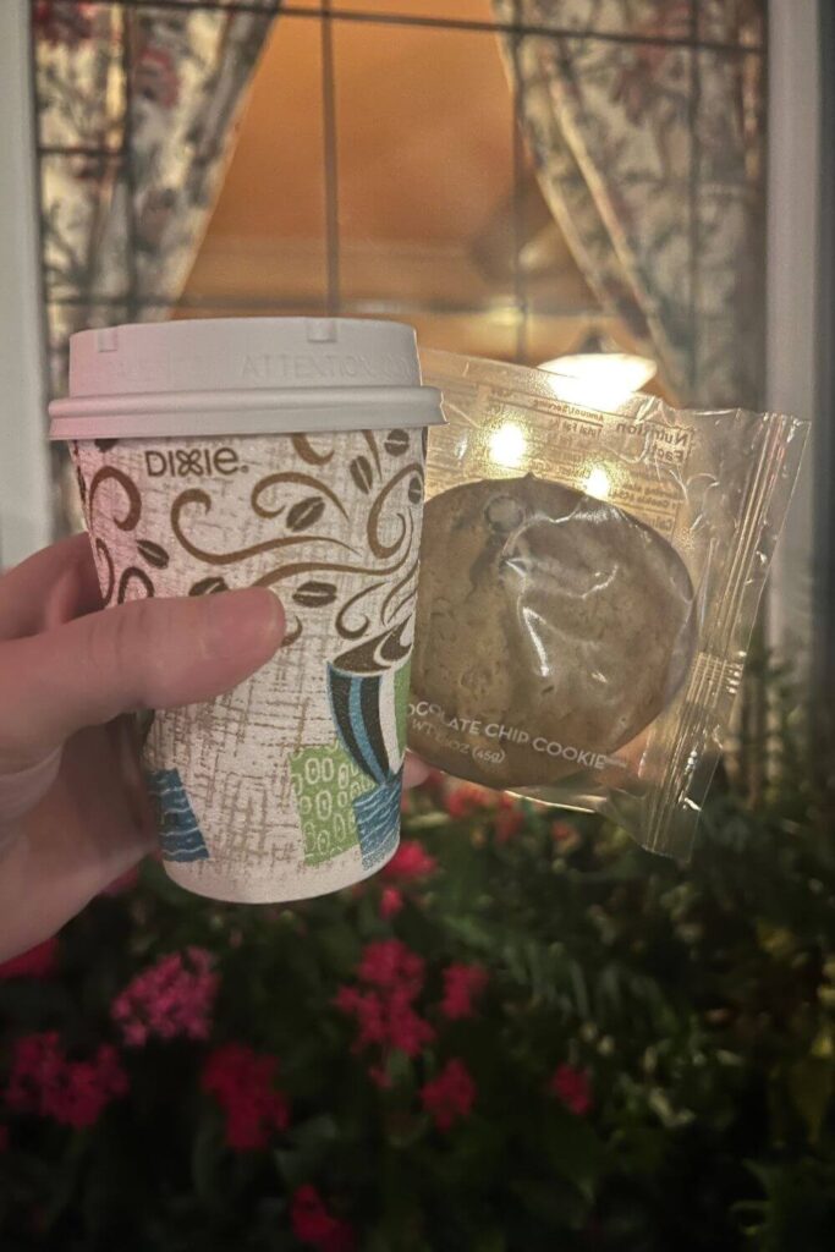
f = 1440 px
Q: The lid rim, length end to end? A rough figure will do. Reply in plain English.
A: The estimate for the length of the lid rim is 0.08 m.
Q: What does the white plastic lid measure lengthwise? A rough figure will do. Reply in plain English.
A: The estimate for the length of the white plastic lid is 0.07 m.
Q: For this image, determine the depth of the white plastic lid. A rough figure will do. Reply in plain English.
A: Relative to the camera, the white plastic lid sits at a depth of 0.29 m.
